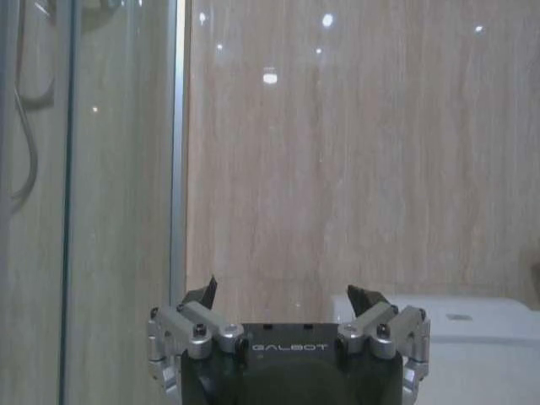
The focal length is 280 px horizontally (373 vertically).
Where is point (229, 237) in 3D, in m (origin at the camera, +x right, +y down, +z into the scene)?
(-0.107, 0.053, 0.688)

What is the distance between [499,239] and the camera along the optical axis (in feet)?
2.14

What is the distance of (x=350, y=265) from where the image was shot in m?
0.67

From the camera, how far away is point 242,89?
0.72 metres

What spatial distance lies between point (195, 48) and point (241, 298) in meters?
0.51

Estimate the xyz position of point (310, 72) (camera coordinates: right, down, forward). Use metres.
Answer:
(0.100, -0.269, 0.713)

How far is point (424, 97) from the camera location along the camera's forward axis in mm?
693

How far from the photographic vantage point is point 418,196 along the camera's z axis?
0.67 metres

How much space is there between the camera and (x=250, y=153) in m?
0.70

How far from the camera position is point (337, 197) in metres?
0.68

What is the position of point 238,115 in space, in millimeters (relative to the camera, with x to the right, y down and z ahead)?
(-87, -183, 712)

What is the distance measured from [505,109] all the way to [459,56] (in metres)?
0.15

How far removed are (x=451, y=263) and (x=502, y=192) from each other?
0.18 meters

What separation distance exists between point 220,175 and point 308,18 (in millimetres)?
393

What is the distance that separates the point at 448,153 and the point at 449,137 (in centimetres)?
3.3

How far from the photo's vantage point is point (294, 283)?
66.9cm

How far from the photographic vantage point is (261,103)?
71.2 cm

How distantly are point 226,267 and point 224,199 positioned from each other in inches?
5.07
